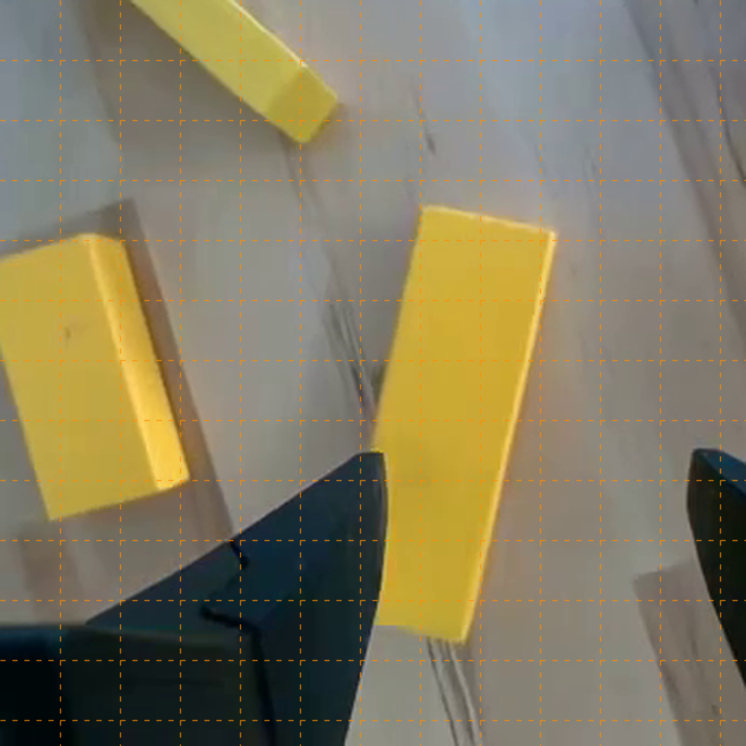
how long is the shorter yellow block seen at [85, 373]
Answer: ~60 millimeters
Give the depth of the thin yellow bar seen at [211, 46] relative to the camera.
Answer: ~141 millimeters
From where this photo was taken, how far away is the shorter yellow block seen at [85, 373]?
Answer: ~155 millimeters
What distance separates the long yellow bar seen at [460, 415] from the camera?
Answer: ~146 millimeters
